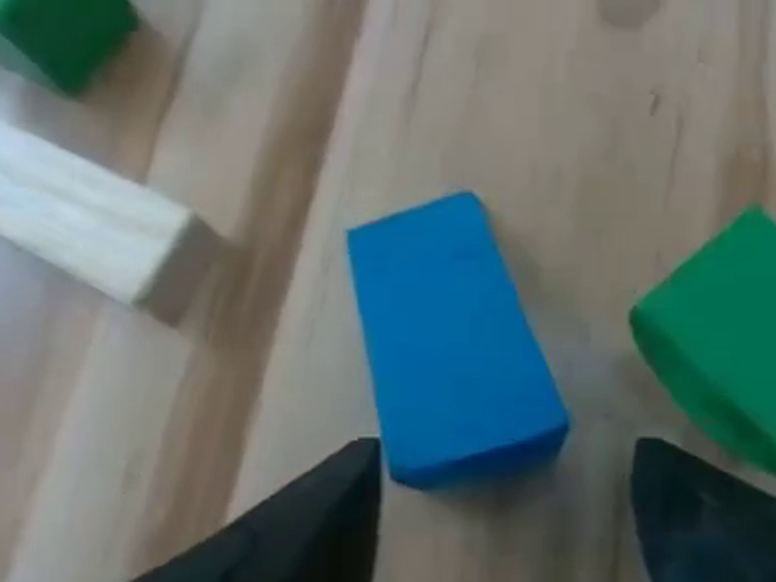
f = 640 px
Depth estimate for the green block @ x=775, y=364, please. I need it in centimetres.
~10.5 centimetres

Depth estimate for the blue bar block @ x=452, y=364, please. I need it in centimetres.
~11.2 centimetres

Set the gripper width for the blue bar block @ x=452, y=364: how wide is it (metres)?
~0.029 metres

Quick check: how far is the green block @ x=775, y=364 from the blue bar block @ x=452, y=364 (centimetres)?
~5.4 centimetres

